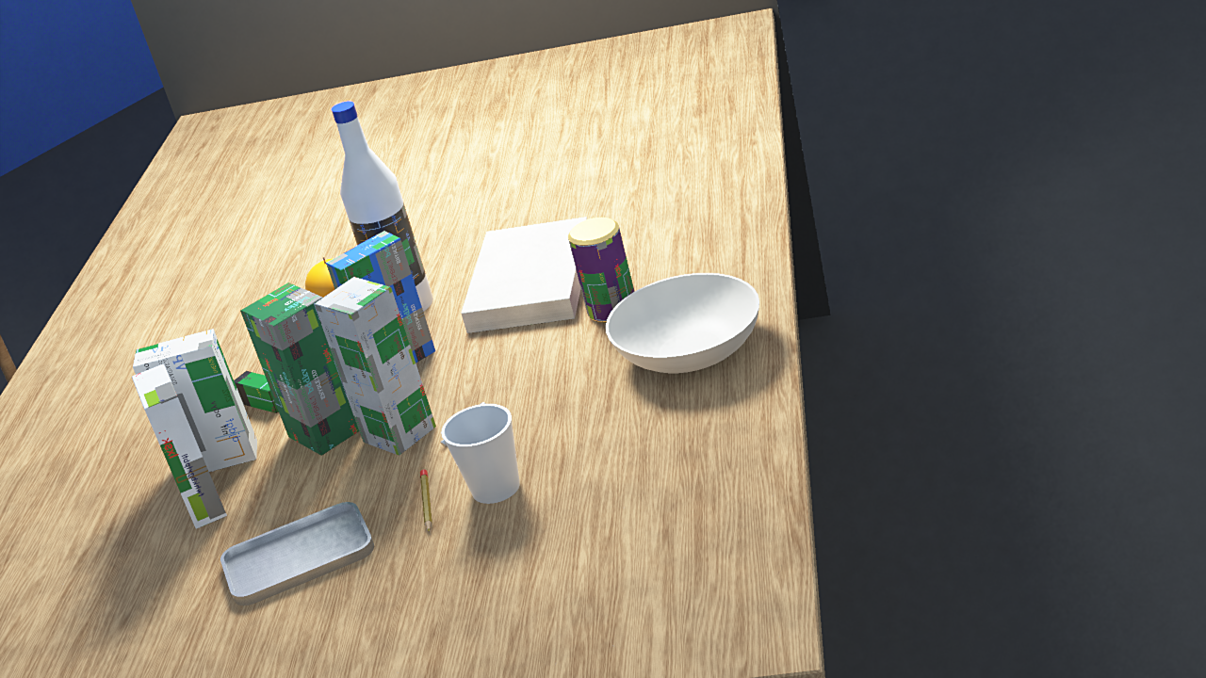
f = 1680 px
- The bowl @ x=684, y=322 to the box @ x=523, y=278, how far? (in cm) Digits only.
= 26
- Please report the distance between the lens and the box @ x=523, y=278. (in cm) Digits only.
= 223
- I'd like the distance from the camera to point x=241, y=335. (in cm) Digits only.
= 233
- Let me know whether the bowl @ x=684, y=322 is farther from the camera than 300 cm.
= no
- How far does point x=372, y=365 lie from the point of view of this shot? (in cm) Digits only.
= 193
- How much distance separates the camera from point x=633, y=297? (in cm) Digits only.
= 209
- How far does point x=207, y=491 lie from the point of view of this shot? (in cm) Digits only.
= 194
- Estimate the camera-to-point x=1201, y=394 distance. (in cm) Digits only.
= 281
